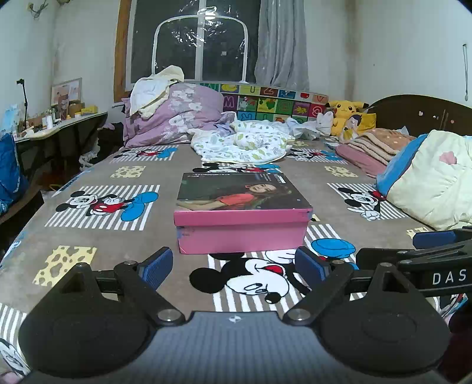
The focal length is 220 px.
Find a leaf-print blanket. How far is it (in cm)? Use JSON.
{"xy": [256, 141], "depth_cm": 114.1}
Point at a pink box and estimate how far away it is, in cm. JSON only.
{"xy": [225, 212], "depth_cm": 43.2}
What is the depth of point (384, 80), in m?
1.390
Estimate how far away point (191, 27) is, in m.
1.478
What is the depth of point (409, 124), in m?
1.123
